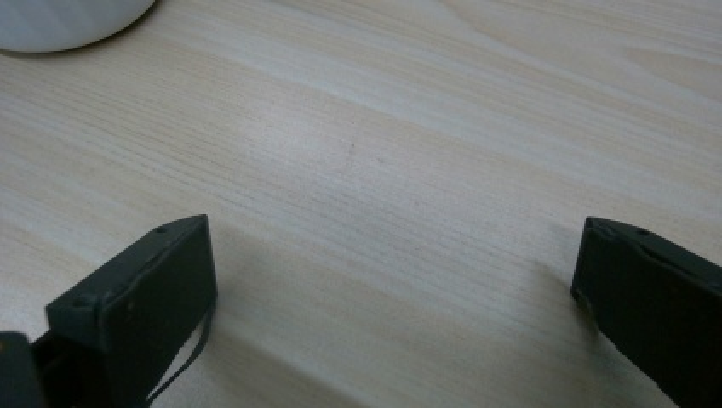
Let me know the depth of point (177, 243). Answer in a sentence. -> I'd say 2.7 in.
Which is farther from the spot the photo was taken from, point (484, 379) or point (356, 158)? Answer in a sentence. -> Point (356, 158) is the more distant one.
How far does the camera sit from point (208, 334)? Tell me briefly. -> Estimated at 3.7 in.
How far does the camera sit from point (549, 191)? Tell me briefly. -> 4.4 in, roughly.
From the camera's point of view, is point (416, 33) or point (290, 378) farther away? Answer in a sentence. -> It's point (416, 33).
